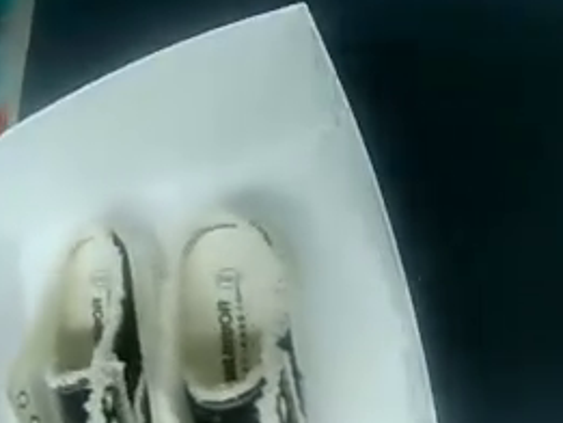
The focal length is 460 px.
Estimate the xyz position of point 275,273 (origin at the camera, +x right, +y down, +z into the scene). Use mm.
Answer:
(-4, 36, 265)

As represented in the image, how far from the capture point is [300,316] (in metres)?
0.295

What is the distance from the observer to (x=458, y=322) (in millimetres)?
276

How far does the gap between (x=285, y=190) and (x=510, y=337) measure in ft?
0.593

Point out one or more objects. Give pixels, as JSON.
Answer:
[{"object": "shoes", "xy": [171, 391]}]

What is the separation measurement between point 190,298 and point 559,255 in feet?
0.830

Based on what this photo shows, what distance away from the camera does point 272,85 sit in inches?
9.72

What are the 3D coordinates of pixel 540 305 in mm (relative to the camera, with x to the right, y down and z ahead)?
(175, 51, 267)

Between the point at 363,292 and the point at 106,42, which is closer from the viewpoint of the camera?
the point at 363,292

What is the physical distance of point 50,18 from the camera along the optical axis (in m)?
0.425

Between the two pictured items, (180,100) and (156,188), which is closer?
(180,100)

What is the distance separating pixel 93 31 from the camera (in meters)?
0.402

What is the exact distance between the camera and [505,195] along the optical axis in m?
0.290

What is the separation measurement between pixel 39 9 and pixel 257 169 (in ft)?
1.128

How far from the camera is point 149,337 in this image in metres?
0.290

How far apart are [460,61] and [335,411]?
0.271 m

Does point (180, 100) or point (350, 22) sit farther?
point (350, 22)

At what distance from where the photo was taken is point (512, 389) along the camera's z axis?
258mm
